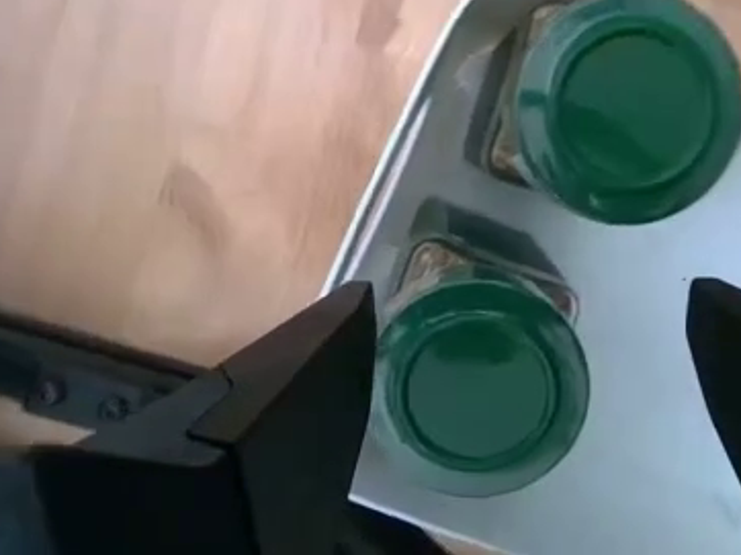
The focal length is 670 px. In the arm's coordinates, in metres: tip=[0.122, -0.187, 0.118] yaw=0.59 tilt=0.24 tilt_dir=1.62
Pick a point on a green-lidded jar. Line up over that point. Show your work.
Green-lidded jar: at (482, 381)
Where the gripper would land: (502, 282)
Gap right in the image ≈ -0.004 m
Gap up in the image ≈ -0.019 m
Image right, in the arm's axes = (cos(yaw), sin(yaw)) = (cos(0.59), sin(0.59)) = (0.831, 0.556)
Image up, in the arm's axes = (-sin(yaw), cos(yaw)) = (-0.556, 0.831)
Move = gap right * image right + gap up * image up = -0.004 * (0.831, 0.556) + (-0.019) * (-0.556, 0.831) = (0.007, -0.018) m
Target = tip + move = (0.122, -0.187) + (0.007, -0.018) = (0.129, -0.205) m
Length of the move = sqrt(0.007^2 + (-0.018)^2) = 0.019 m
Lined up to begin with (within 0.02 m)? 0.019 < 0.02, so yes
